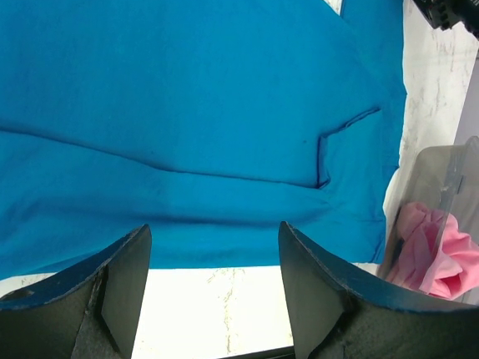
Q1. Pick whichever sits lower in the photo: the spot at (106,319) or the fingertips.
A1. the spot at (106,319)

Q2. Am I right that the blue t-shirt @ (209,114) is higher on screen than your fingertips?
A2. yes

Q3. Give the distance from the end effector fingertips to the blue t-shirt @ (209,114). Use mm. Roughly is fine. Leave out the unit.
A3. 195

